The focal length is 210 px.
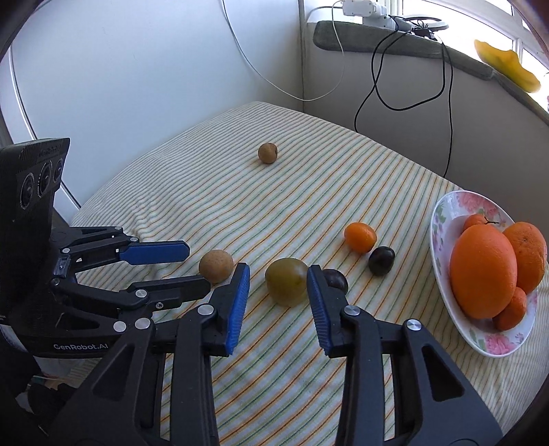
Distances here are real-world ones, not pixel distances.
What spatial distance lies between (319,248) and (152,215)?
0.184 metres

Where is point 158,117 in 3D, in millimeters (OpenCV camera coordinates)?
(-209, -178, 307)

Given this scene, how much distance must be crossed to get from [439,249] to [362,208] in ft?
0.289

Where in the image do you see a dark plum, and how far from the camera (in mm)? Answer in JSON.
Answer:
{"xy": [336, 278], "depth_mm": 136}

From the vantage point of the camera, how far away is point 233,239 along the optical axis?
0.185 meters

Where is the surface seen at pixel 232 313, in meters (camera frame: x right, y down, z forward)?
(-0.018, 0.039, 0.079)

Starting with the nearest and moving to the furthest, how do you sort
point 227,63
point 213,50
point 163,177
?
1. point 163,177
2. point 213,50
3. point 227,63

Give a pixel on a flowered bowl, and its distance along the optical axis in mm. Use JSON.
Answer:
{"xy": [445, 212], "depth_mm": 153}

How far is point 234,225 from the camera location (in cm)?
19.7

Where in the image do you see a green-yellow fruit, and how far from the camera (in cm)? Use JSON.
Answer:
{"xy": [288, 280], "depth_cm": 13.0}

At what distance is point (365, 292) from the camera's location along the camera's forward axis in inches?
5.73

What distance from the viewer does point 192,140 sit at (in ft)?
1.063

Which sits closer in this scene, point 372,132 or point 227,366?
point 227,366

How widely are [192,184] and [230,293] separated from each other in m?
0.186

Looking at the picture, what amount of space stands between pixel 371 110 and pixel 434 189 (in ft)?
0.973

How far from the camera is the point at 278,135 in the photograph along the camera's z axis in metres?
0.301

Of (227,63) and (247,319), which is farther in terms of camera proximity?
(227,63)

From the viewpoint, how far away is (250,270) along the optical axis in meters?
0.164

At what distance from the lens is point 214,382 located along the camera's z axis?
106 mm

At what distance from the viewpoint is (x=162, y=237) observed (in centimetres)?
19.2
